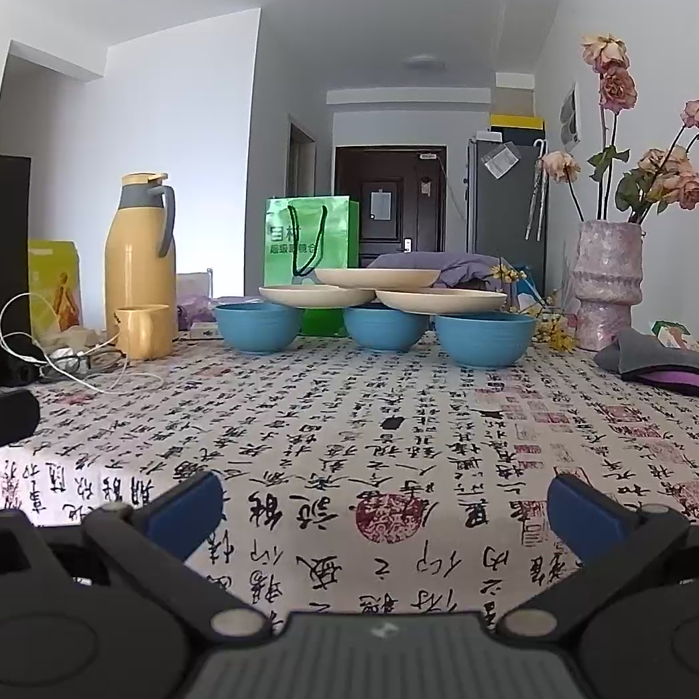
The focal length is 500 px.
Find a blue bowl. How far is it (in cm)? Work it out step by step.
Pixel: (494, 339)
Edge pixels: (438, 339), (531, 339)
Span in pixels = 531 - 438 = 93 px
Real span ≈ 12.5 cm
Distance = focal length · real span / span in pixels = 500 · 12.5 / 93 = 67.2 cm
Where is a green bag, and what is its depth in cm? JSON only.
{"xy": [312, 233], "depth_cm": 91.1}
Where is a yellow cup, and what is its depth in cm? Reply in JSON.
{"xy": [145, 327], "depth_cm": 65.4}
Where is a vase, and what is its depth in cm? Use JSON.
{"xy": [606, 276], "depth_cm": 80.5}
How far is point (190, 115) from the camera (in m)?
2.909
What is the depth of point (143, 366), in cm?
63.7
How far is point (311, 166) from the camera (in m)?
4.406
